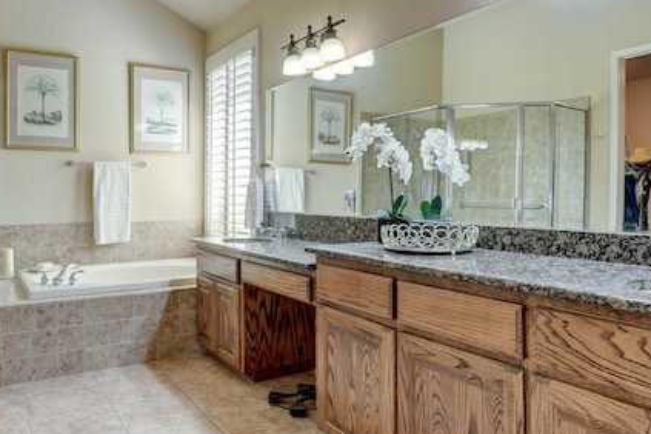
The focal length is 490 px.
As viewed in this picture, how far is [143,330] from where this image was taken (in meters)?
3.14

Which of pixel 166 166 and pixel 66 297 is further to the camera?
pixel 166 166

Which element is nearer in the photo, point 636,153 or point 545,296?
point 545,296

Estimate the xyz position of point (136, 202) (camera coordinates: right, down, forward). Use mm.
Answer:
(-1549, -121, 3893)

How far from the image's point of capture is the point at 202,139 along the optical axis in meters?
4.18

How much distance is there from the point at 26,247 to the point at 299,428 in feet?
8.15

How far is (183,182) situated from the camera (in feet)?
13.5

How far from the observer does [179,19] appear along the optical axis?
4006 millimetres

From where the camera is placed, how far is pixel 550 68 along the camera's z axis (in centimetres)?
184

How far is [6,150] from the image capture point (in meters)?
3.34

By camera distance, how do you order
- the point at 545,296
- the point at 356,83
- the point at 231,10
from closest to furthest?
the point at 545,296, the point at 356,83, the point at 231,10

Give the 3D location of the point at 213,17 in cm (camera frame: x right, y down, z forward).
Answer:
(-92, -163, 387)

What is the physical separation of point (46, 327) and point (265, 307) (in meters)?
1.31

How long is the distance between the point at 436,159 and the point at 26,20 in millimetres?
3142

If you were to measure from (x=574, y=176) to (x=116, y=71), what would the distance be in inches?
132

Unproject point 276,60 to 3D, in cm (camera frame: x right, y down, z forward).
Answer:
(-34, -105, 324)

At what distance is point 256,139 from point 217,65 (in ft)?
3.06

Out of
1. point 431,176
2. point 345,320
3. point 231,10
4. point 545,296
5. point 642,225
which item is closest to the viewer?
point 545,296

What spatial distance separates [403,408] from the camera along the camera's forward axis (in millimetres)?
1656

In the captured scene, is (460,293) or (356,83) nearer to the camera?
(460,293)

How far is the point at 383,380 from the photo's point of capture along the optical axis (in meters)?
1.72

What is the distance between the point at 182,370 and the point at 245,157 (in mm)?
1531

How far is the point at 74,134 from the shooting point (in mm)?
3581
